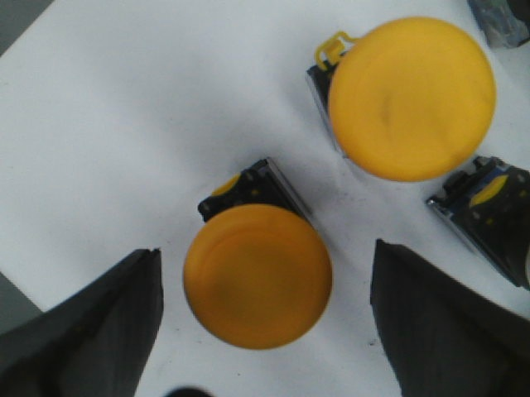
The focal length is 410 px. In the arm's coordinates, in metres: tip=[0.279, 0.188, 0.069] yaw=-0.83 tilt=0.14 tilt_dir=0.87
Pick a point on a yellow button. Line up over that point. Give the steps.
Yellow button: pixel (258, 265)
Going straight down, the gripper lands at: (264, 297)
Error right in the picture ≈ -0.002 m
Error up in the picture ≈ 0.014 m
Picture right, in the arm's axes = (cos(yaw), sin(yaw)) = (cos(-0.83), sin(-0.83)) = (0.675, -0.738)
Picture up, in the arm's axes = (-sin(yaw), cos(yaw)) = (0.738, 0.675)
Move = error right * picture right + error up * picture up = -0.002 * (0.675, -0.738) + 0.014 * (0.738, 0.675) = (0.009, 0.011) m
Target = tip + move = (0.279, 0.188) + (0.009, 0.011) = (0.288, 0.199) m
Length of the move = sqrt(0.009^2 + 0.011^2) = 0.014 m
Lined up before moving (within 0.02 m)? 0.014 < 0.02, so yes
